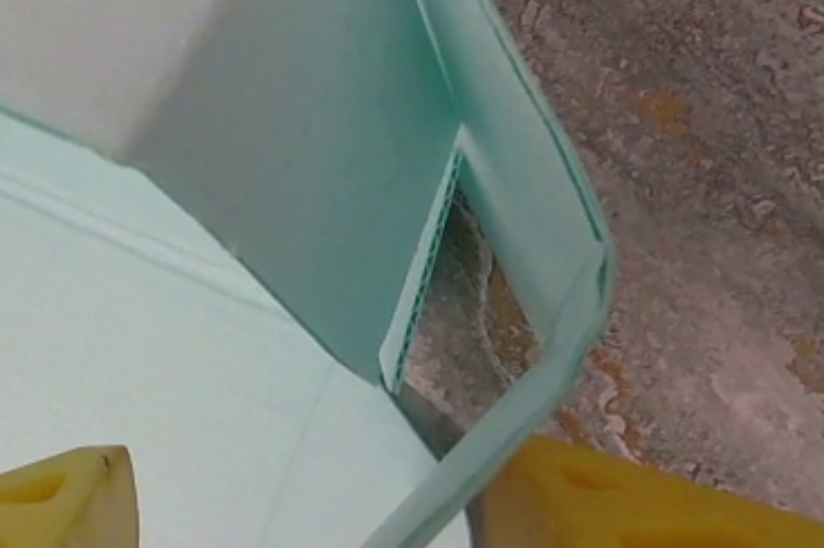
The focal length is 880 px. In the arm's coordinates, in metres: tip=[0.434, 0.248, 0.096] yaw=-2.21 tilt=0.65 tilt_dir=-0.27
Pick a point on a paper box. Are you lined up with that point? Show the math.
Paper box: pixel (131, 59)
Going straight down, the gripper lands at: (418, 397)
Offset right in the image ≈ -0.005 m
Offset up in the image ≈ 0.039 m
Image right, in the arm's axes = (cos(yaw), sin(yaw)) = (cos(-2.21), sin(-2.21)) = (-0.597, -0.803)
Image up, in the arm's axes = (-sin(yaw), cos(yaw)) = (0.803, -0.597)
Move = offset right × image right + offset up × image up = -0.005 × (-0.597, -0.803) + 0.039 × (0.803, -0.597) = (0.034, -0.019) m
New position = tip + move = (0.434, 0.248) + (0.034, -0.019) = (0.468, 0.229) m
Distance to move = √(0.034² + (-0.019)²) = 0.039 m
Lined up (within 0.02 m)? 0.039 ≥ 0.02, so no
